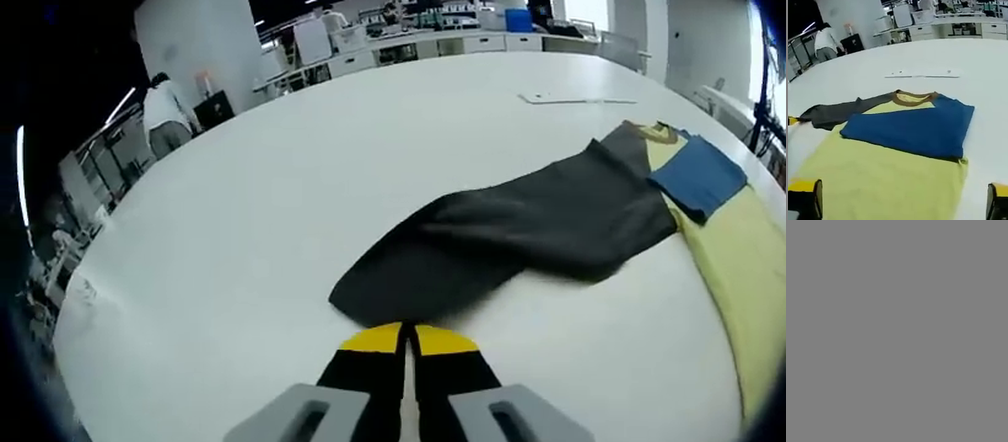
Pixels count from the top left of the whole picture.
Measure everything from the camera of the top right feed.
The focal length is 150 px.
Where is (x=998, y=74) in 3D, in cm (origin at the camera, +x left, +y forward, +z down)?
(-33.5, 40.6, -12.1)

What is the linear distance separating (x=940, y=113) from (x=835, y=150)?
263 mm

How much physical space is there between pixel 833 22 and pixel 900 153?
10.959 feet

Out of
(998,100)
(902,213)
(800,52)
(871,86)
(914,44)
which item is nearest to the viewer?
(902,213)

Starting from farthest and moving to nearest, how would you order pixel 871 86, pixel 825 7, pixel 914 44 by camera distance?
pixel 825 7 > pixel 914 44 > pixel 871 86

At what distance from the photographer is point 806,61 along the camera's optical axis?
5.245 m

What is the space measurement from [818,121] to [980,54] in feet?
2.376

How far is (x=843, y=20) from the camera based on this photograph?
248.1 cm

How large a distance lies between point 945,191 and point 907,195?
2.33 inches

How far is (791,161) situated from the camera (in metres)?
0.338

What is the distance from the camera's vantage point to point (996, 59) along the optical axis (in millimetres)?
503

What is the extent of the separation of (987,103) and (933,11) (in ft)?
8.749

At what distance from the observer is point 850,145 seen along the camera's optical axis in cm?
33.0

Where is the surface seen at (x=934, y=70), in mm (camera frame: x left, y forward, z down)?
(-136, 533, -149)

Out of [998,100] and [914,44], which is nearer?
[998,100]

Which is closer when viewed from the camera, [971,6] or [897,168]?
[897,168]

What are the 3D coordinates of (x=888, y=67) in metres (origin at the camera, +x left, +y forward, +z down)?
(0.044, 0.688, -0.201)

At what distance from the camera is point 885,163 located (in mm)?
265

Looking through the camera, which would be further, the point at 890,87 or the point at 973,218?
the point at 890,87

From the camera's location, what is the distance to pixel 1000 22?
4.925 ft

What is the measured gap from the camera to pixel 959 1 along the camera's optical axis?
172.62 inches

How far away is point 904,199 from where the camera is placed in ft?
0.654

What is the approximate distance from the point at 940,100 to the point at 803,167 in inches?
15.71
